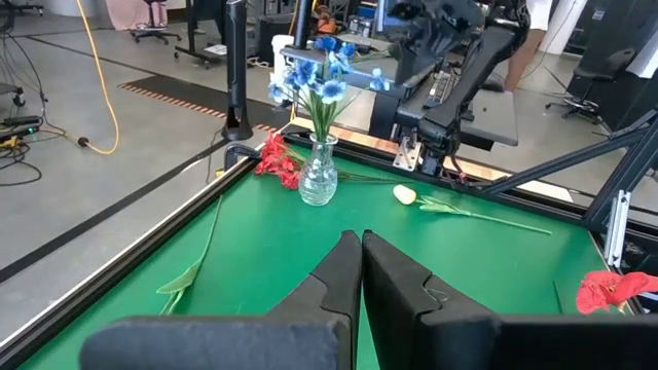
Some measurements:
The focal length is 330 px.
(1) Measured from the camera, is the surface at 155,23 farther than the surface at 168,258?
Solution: Yep.
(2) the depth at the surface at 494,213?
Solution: ~71.2 cm.
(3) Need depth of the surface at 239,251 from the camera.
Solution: ~52.3 cm.
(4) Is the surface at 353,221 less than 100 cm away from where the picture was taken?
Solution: Yep.
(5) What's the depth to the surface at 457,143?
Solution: ~72.6 cm.
